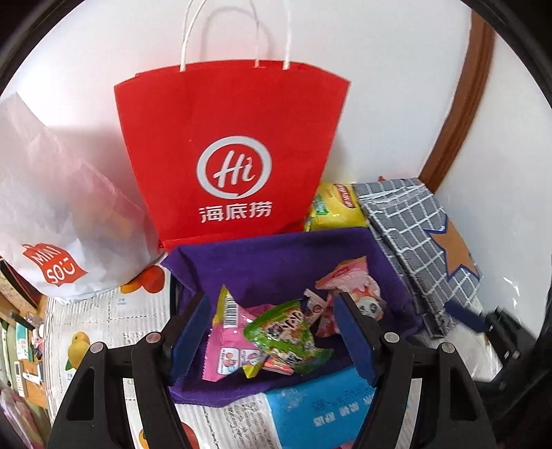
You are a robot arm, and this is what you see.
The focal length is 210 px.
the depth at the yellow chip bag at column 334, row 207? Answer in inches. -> Around 14.7 in.
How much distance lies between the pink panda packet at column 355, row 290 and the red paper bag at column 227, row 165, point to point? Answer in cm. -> Estimated: 19.3 cm.
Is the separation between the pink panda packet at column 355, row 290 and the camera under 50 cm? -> yes
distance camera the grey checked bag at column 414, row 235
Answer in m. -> 0.374 m from the camera.
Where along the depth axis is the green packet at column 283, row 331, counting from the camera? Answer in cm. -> I'd say 17.7 cm.
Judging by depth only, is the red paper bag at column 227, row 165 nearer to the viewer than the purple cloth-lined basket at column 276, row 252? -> yes
